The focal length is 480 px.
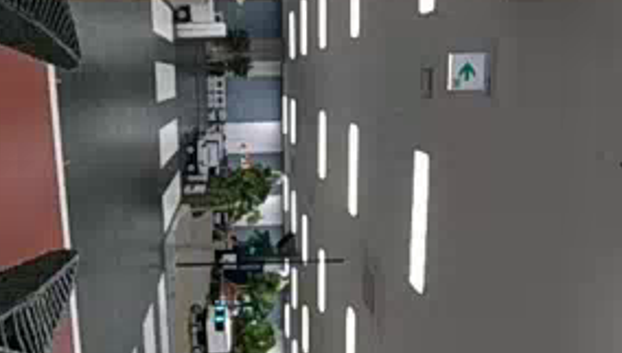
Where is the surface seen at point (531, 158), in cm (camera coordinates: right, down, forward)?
(120.9, -10.2, 278.5)

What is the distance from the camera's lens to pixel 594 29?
2.261 metres

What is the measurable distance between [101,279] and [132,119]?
193.8 cm

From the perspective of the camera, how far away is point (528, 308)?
2.884 meters

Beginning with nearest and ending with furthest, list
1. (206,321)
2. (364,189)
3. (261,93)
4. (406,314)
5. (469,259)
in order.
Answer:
(469,259) → (406,314) → (364,189) → (206,321) → (261,93)

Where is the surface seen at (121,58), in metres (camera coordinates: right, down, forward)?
(-1.948, -1.217, 4.636)

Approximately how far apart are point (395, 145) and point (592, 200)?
9.197ft

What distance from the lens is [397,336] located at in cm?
518.2

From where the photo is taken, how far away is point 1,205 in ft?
7.328

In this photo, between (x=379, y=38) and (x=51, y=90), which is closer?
(x=51, y=90)

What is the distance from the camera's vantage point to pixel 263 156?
11771 millimetres

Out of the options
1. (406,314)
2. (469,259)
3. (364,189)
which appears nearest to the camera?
(469,259)

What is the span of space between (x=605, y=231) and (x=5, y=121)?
115.15 inches

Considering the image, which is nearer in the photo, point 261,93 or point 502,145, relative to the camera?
point 502,145

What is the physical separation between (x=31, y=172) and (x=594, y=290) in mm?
2986

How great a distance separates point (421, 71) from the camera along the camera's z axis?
4240 millimetres

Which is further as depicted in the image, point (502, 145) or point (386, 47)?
point (386, 47)

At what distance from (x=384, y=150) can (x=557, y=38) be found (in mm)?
3035

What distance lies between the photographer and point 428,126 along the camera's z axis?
13.734 feet

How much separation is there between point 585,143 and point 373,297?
4.063 m

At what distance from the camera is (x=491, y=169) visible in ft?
10.517

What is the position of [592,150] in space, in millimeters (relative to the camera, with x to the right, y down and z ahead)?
(1274, -124, 2318)

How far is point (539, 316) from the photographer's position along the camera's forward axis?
278.3 centimetres
